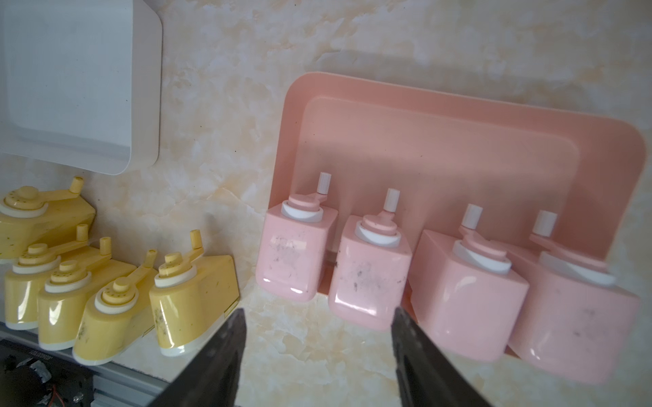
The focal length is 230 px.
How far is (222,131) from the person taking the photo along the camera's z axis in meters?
0.264

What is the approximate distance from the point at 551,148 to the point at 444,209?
0.326 ft

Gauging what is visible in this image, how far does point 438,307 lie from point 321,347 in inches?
6.61

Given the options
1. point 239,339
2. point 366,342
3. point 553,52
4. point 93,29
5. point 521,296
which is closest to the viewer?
point 239,339

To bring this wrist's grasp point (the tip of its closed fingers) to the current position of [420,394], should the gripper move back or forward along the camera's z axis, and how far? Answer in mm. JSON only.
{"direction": "back", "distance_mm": 17}

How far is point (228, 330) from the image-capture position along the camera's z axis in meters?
0.079

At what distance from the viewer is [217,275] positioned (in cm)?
24.8

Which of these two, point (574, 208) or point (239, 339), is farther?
point (574, 208)

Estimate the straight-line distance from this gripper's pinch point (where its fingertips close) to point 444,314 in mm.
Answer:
111

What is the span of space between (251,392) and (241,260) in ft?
0.559

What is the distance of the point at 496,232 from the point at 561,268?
2.61 inches

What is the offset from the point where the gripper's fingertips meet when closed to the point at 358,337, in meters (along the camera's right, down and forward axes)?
(0.045, 0.101, 0.165)

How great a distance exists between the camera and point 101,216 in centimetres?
31.7

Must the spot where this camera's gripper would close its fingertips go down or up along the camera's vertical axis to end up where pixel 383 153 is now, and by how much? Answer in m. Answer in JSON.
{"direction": "up", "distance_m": 0.089}

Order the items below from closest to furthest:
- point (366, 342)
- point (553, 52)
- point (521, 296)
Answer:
point (521, 296)
point (553, 52)
point (366, 342)

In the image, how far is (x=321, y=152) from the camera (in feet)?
0.792

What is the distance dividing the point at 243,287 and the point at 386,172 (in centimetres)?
21.4

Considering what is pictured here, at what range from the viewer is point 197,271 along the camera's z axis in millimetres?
234

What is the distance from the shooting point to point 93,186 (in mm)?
314

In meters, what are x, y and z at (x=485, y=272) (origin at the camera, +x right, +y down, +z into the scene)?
(0.110, 0.048, 0.150)

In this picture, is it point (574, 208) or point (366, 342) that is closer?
point (574, 208)

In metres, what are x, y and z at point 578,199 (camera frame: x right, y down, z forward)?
(0.221, 0.004, 0.193)

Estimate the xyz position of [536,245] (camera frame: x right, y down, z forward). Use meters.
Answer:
(0.201, 0.043, 0.210)

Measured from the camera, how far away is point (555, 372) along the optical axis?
14.9 cm

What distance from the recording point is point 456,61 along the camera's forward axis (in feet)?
0.684

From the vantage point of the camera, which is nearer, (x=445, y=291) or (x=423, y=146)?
(x=445, y=291)

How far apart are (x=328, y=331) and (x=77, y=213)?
0.347 meters
